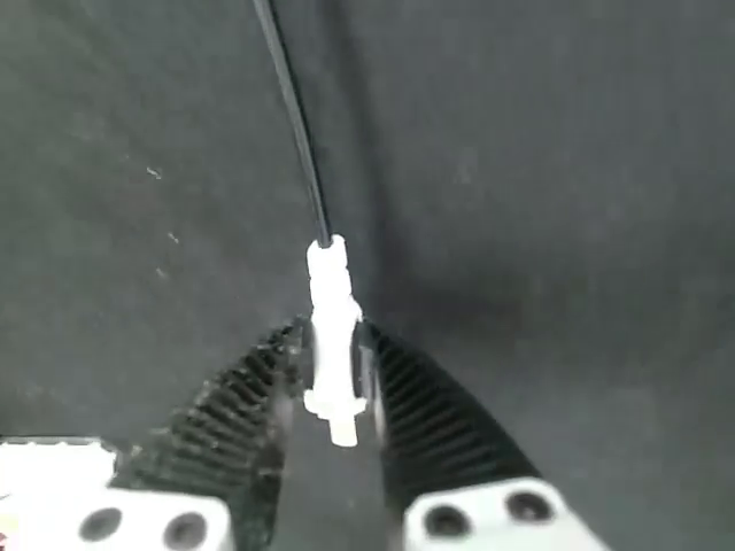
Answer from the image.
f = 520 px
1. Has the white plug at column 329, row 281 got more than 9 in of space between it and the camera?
No.
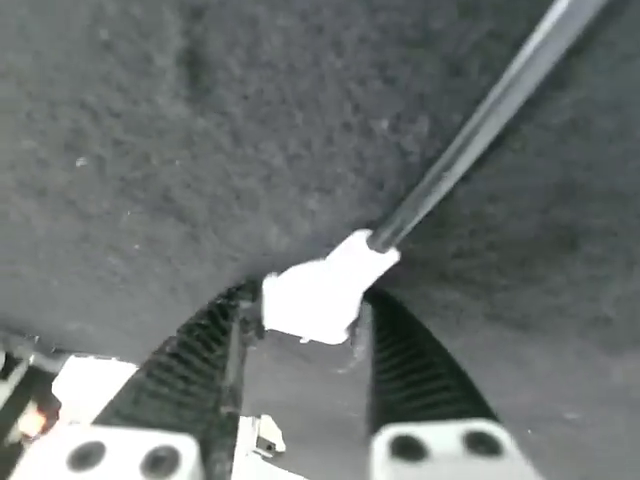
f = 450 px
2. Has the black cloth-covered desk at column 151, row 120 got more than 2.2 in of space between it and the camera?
Yes.
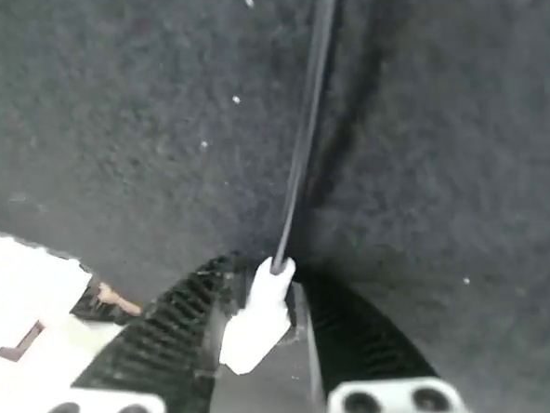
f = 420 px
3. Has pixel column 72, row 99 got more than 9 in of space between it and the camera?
No.
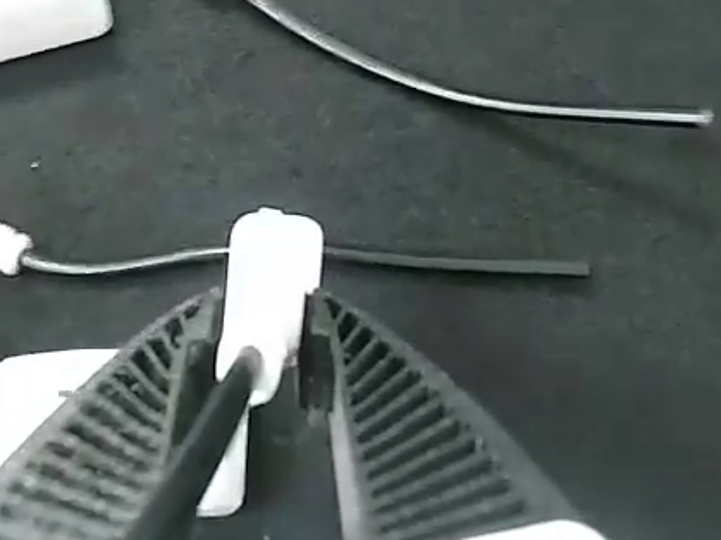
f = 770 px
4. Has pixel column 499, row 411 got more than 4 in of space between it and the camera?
Yes.
